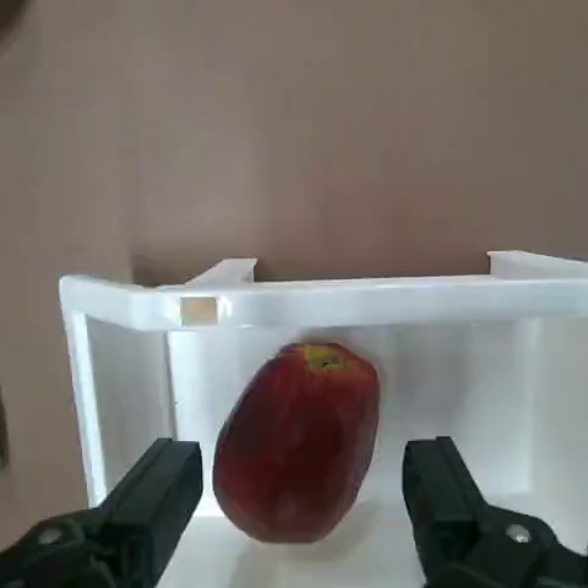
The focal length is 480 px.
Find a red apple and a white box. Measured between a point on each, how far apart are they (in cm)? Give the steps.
Red apple: pixel (297, 441), depth ≈ 18.5 cm
White box: pixel (577, 403), depth ≈ 22.6 cm
Gap in the image plane ≈ 13.1 cm
Depth gap = 22.6 - 18.5 = 4.1 cm
Straight-line distance = √(gap in the image plane² + depth gap²) = √(13.1² + 4.1²) = 13.7 cm
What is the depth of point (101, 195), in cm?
22.8
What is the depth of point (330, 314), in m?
0.134
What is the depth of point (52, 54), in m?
0.216
